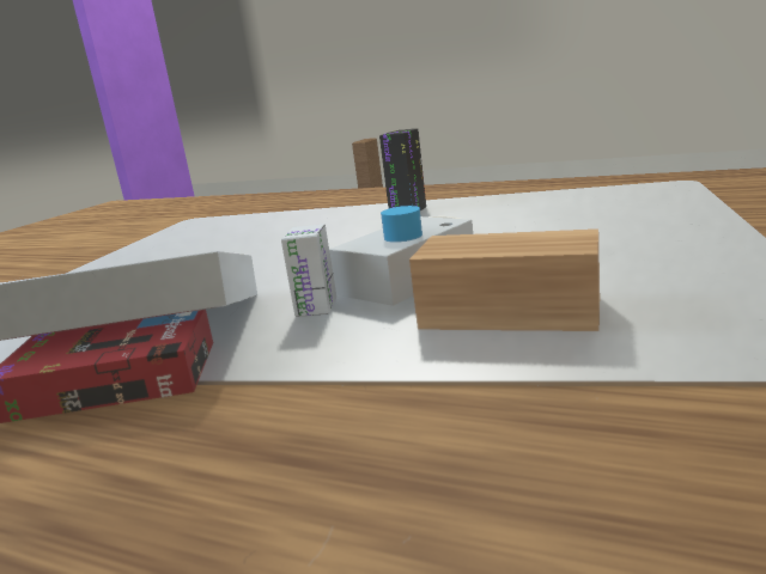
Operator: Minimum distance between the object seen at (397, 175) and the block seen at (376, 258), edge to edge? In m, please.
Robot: 0.158
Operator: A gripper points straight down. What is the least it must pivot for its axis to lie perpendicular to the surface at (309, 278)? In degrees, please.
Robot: 90
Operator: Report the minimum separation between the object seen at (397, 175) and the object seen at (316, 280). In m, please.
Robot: 0.245
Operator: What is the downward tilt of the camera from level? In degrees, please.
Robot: 18
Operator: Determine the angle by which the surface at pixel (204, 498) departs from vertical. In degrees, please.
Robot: 90
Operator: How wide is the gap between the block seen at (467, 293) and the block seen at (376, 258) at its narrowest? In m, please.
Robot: 0.020
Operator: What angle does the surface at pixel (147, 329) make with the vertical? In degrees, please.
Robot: 90
